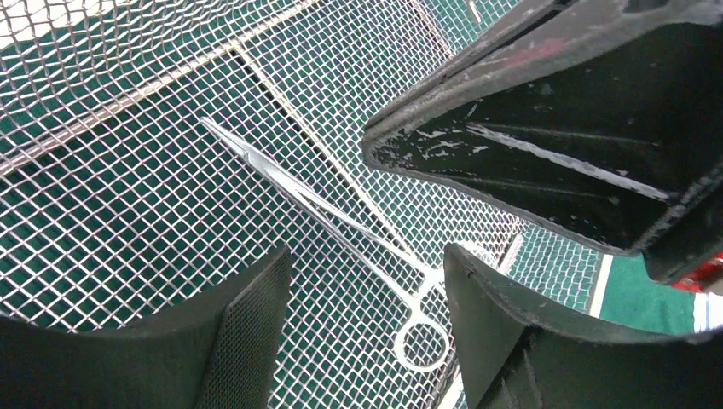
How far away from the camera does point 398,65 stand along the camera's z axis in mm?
249

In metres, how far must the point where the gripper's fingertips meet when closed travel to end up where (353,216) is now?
0.054

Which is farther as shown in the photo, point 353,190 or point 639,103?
point 353,190

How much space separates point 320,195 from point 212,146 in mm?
56

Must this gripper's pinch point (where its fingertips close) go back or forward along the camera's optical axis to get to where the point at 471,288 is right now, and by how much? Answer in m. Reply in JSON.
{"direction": "back", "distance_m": 0.040}

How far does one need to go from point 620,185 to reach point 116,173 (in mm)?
164

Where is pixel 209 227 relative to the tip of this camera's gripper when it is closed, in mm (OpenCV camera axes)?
(-67, -9, 7)

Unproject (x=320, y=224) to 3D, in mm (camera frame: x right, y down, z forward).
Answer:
(-24, 10, 188)

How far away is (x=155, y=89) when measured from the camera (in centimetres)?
15.7

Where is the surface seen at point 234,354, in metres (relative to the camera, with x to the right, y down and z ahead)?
(-0.031, 0.035, 0.085)

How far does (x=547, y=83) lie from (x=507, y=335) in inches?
2.12

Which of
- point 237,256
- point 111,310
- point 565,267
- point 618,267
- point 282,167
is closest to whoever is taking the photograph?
point 111,310

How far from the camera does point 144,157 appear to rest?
149mm

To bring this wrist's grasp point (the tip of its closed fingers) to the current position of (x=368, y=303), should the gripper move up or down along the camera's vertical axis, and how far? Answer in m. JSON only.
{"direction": "down", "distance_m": 0.033}

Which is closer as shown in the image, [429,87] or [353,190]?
[429,87]

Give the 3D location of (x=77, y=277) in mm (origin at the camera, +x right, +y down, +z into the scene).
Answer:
(-103, 26, 128)

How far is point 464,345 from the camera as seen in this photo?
11.5cm

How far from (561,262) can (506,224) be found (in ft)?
0.156

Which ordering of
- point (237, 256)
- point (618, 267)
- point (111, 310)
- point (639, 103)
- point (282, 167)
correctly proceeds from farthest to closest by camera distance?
1. point (618, 267)
2. point (282, 167)
3. point (237, 256)
4. point (111, 310)
5. point (639, 103)

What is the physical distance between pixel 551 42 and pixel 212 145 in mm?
144

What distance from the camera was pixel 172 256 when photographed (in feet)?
0.481

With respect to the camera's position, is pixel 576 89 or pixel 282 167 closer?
pixel 576 89

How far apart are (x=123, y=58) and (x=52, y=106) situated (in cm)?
3.3

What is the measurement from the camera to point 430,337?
213 millimetres

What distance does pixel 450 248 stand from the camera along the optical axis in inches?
5.48

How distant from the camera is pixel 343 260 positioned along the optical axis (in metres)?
0.191

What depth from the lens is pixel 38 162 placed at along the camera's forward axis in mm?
129
